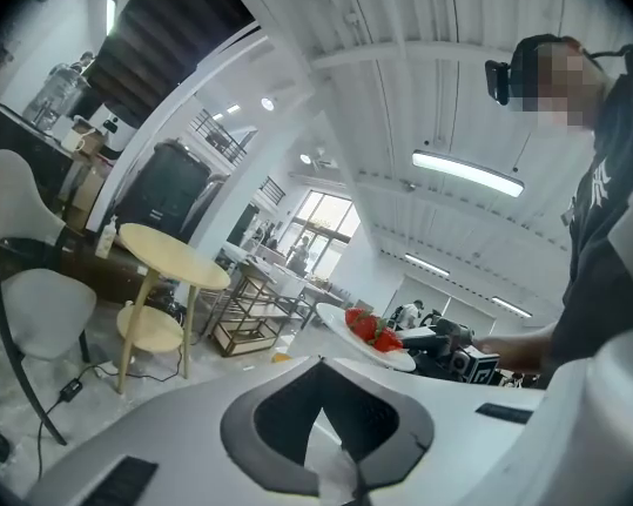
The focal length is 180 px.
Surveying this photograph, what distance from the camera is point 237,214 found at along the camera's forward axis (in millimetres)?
1422

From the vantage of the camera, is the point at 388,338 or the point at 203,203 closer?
the point at 388,338

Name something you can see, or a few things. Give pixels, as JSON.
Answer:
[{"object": "round yellow table", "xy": [173, 255]}, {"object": "white chair", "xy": [35, 307]}]

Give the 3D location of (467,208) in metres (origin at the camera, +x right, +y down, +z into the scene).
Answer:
(2.014, -0.638, 1.915)

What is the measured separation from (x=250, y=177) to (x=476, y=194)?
2527mm

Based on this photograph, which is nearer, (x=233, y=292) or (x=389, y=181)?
(x=233, y=292)

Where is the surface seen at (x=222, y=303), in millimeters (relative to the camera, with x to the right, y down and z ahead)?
(-760, 397, 1307)

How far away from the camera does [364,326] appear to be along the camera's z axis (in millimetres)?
221

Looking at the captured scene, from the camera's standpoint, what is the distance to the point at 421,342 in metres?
0.224

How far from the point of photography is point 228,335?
1204 millimetres

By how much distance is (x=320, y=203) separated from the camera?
3.972m

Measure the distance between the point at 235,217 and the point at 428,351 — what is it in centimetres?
153.4

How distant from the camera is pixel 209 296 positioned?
1360mm

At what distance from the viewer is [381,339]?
0.207m

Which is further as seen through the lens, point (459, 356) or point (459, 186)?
point (459, 186)

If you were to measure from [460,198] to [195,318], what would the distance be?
3.318 meters

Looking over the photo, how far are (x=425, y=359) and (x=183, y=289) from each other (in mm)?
1603

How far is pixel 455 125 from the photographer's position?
1.218 m
